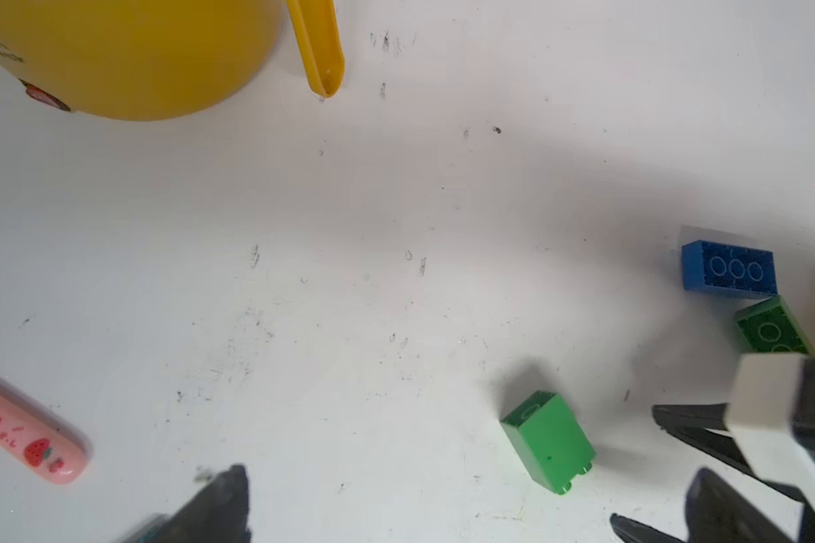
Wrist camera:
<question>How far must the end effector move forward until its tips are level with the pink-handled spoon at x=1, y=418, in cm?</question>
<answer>The pink-handled spoon at x=1, y=418: 8.6 cm.</answer>
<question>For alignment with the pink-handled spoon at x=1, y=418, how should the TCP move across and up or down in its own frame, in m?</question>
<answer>Move the gripper 0.213 m to the left and 0.075 m down.</answer>
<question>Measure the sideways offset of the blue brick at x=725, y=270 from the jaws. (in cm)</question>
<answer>It's 18.6 cm to the right.</answer>
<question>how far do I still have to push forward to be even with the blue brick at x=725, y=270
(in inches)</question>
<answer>8.3 in ahead.</answer>
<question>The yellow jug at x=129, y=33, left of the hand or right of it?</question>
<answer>Left, judging by the image.</answer>
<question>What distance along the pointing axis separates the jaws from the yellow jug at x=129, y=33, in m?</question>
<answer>That'd be 0.143 m.</answer>
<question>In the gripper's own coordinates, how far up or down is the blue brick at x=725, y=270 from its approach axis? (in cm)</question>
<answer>For the arm to point straight at the blue brick at x=725, y=270, its up/down shift in the end effector's frame is 7.4 cm down.</answer>
